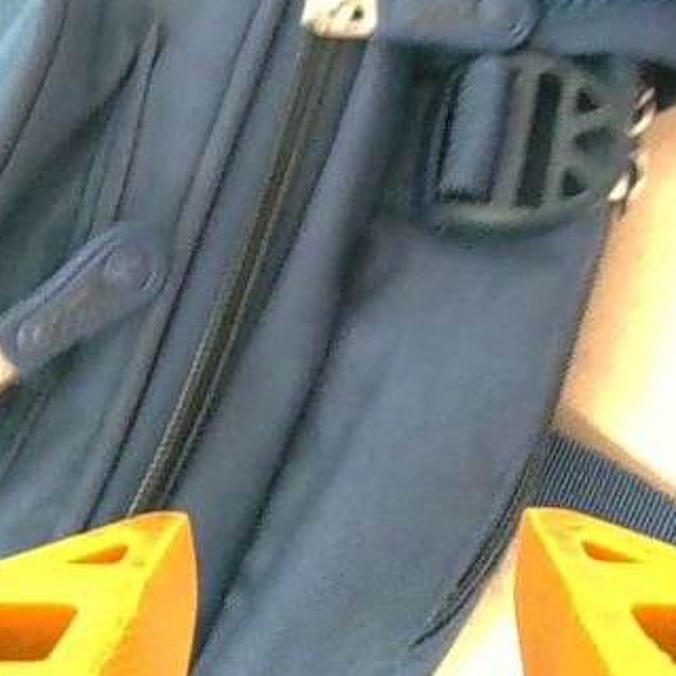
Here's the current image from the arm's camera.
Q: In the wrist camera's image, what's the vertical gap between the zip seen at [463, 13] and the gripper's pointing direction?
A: 4.3 cm up
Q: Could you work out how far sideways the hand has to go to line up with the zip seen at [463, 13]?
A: 1.8 cm to the right
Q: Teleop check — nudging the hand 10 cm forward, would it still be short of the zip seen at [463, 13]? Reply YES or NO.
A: NO
